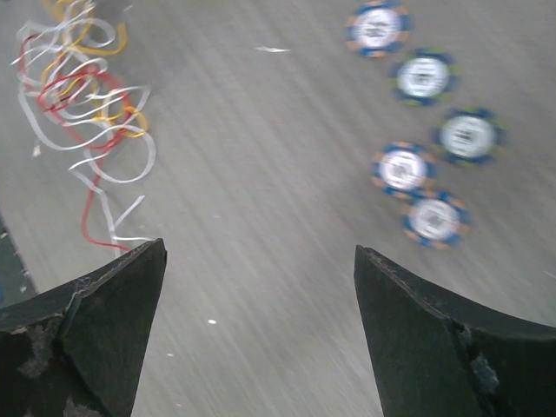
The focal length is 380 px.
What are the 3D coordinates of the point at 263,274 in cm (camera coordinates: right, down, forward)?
(-1.2, 5.5, 31.8)

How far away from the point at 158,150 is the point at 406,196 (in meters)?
0.222

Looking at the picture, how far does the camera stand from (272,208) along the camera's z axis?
0.311 metres

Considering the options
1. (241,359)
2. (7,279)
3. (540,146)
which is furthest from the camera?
(7,279)

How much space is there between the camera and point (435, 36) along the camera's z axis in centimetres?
26.0

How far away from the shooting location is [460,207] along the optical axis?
0.260 metres

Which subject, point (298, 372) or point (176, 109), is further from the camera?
point (176, 109)

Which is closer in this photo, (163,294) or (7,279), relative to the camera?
(163,294)

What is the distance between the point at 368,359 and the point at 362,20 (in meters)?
0.254

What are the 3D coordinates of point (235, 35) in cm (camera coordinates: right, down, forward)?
(-3.6, -14.5, 31.3)

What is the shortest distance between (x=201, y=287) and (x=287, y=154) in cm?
14.4

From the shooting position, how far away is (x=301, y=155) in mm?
299

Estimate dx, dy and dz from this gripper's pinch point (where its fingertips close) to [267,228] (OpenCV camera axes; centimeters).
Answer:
(-0.1, -0.1, 16.4)

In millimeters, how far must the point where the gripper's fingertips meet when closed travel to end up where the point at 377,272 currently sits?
50

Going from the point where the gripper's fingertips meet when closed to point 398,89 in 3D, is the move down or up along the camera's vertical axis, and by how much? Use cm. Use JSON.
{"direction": "up", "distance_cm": 10.2}

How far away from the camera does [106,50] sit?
0.364m

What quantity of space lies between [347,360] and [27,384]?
0.880ft

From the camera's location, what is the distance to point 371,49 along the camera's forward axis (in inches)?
10.80

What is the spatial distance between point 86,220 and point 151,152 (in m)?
0.110

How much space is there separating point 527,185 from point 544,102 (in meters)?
0.052

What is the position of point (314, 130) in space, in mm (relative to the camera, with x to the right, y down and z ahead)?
(28, -60, 294)

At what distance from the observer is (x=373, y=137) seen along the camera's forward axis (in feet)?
0.913

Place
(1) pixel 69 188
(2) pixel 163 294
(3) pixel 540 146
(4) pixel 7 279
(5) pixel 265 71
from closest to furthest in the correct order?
1. (3) pixel 540 146
2. (5) pixel 265 71
3. (2) pixel 163 294
4. (1) pixel 69 188
5. (4) pixel 7 279

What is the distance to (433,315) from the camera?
3.19 inches

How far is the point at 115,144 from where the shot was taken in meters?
0.367

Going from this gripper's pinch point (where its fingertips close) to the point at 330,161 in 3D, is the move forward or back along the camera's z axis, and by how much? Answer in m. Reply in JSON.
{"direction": "forward", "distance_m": 0.142}

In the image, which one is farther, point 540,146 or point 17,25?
point 17,25
